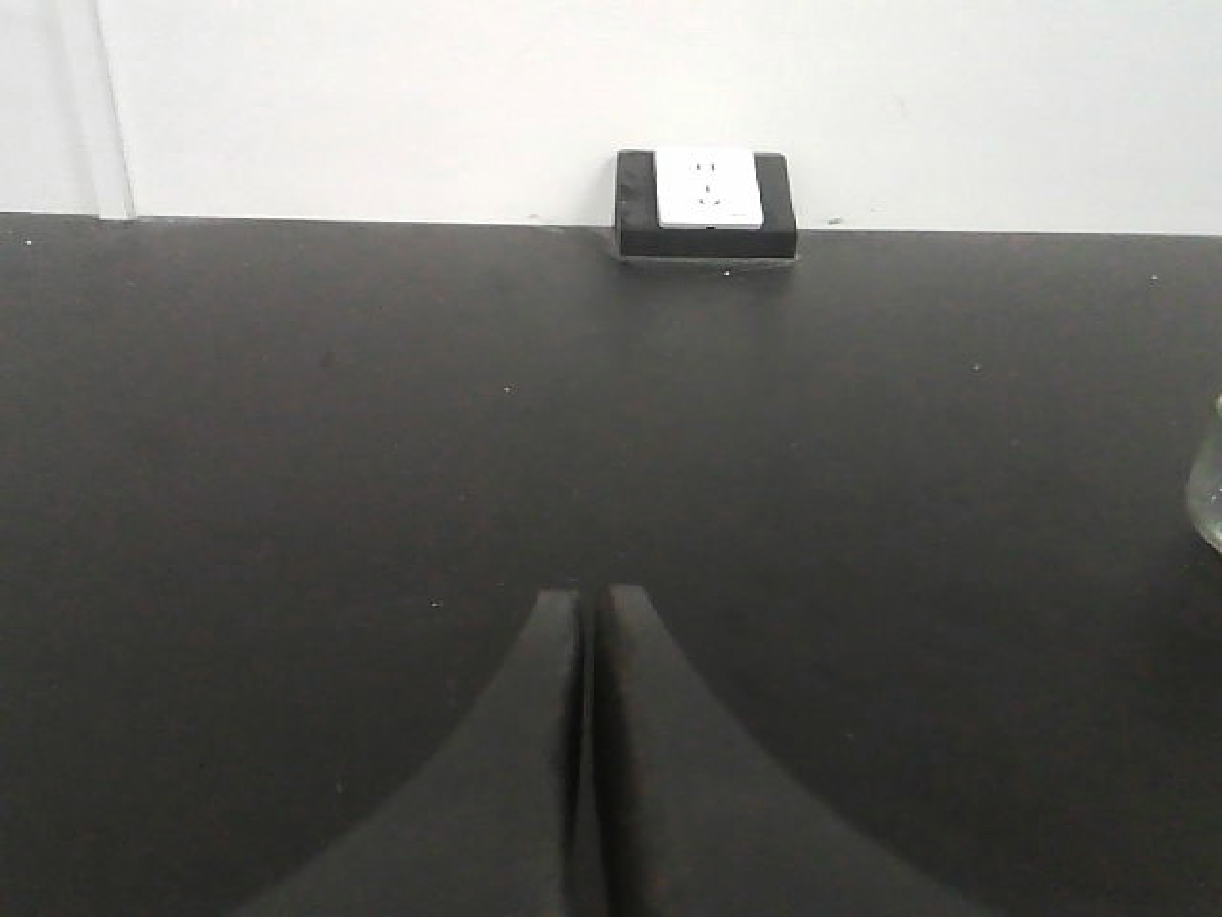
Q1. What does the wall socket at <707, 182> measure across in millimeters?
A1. 85 mm.

